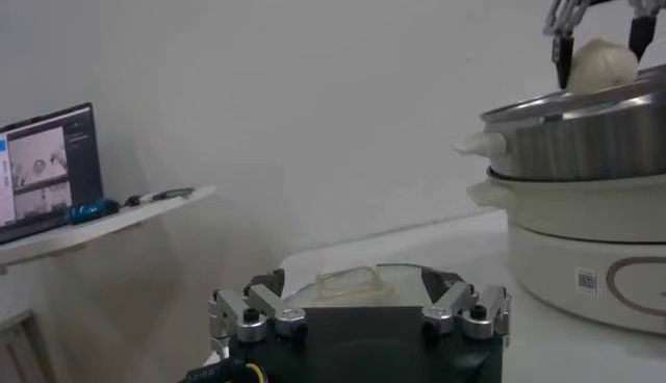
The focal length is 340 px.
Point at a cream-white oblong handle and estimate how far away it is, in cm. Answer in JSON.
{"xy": [484, 144], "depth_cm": 37.0}
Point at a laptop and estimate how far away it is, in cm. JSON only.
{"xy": [49, 158], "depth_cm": 75.6}
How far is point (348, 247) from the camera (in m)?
0.769
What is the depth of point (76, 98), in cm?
83.3
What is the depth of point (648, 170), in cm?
26.1
